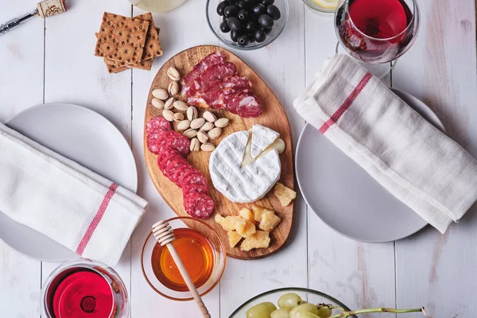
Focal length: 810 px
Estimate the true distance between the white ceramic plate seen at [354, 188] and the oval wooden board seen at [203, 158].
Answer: My estimate is 0.23 m.
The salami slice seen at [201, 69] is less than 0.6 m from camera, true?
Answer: no
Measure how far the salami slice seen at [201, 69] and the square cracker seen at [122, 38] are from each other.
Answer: The distance is about 0.13 m.
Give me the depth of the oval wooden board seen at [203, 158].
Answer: It's 1.23 m away.
